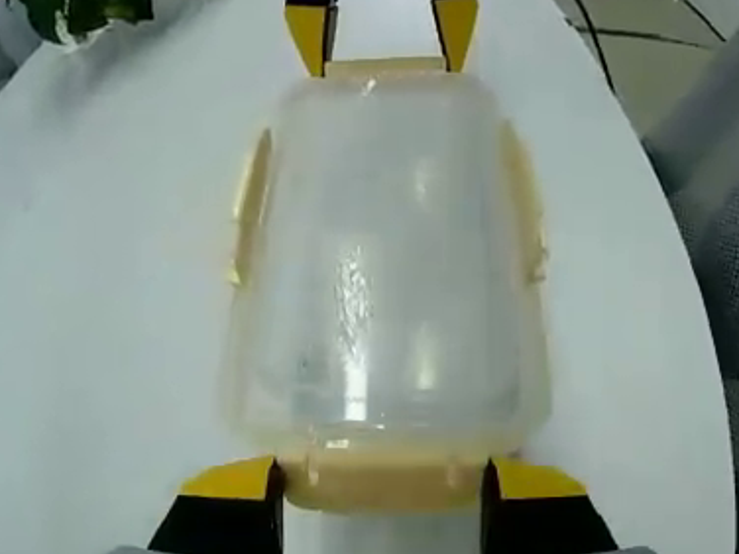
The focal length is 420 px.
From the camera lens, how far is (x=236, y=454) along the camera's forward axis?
205mm

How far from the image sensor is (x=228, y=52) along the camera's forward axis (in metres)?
0.411

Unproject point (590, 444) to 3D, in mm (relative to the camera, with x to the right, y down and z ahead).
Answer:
(108, 85, 174)

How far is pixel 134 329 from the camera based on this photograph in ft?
0.838

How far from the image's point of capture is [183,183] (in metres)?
0.313

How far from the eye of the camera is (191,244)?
0.280 m

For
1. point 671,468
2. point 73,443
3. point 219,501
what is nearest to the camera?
point 219,501

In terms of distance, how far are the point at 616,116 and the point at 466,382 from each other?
0.802 ft

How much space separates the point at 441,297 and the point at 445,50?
4.77 inches

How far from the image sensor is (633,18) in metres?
1.589

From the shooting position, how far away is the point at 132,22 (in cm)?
46.6

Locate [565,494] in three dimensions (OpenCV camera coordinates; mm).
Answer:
(45, 52, 82)

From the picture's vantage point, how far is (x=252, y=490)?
0.090 m

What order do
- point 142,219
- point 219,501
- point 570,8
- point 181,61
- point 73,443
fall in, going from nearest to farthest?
point 219,501, point 73,443, point 142,219, point 181,61, point 570,8

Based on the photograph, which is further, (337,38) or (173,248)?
(337,38)

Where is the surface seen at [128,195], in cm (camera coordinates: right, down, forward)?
(-21.7, -7.1, 32.4)

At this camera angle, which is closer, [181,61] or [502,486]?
[502,486]

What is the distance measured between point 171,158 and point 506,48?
1.049 ft

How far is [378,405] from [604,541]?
0.127 metres

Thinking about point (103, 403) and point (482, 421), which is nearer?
point (482, 421)

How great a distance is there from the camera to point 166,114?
37.3 centimetres

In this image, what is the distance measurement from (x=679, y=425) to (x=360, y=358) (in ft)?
0.567

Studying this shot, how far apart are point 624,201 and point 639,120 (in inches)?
56.98
